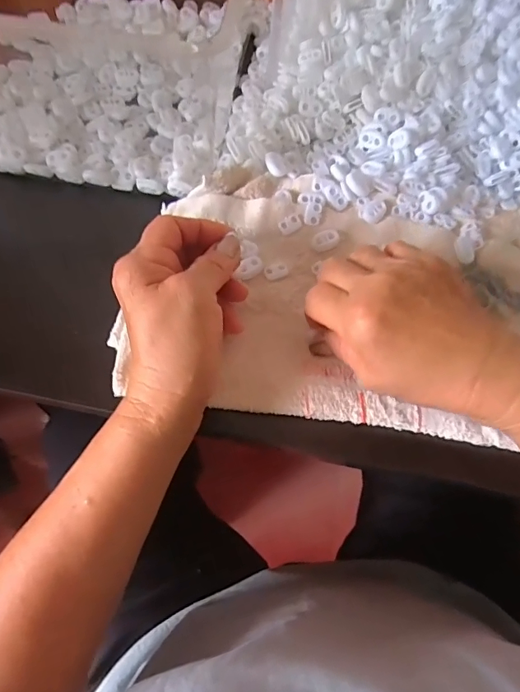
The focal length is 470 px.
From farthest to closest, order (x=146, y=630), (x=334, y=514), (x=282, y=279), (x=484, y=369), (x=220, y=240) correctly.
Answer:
(x=334, y=514), (x=146, y=630), (x=282, y=279), (x=220, y=240), (x=484, y=369)

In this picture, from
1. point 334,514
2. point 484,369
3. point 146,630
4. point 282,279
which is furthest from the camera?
point 334,514

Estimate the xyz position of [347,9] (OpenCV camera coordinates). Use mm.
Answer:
(76, -293, 405)

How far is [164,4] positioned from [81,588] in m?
0.532

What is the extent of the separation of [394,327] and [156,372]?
0.131 m

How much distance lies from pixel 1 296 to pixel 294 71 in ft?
1.126

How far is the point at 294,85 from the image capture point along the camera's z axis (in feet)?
1.340

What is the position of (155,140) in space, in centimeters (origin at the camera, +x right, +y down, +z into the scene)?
(-9.1, -17.9, 40.6)

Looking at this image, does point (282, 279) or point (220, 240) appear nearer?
point (220, 240)

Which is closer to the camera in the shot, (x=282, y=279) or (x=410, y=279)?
(x=410, y=279)

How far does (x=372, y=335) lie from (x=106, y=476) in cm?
16.1

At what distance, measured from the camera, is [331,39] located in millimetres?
410

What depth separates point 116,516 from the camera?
0.256 metres

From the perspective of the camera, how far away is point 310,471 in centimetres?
91.2

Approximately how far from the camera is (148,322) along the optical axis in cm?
25.7

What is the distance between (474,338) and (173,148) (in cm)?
29.2

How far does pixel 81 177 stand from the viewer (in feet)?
1.262

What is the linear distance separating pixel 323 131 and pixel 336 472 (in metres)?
0.666

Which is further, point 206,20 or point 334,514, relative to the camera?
point 334,514

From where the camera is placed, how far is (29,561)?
24.7cm

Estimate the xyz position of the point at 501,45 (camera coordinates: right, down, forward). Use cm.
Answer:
(21.5, -26.8, 41.6)

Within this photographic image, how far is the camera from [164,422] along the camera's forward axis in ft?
0.845

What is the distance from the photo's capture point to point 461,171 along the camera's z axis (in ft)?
1.341
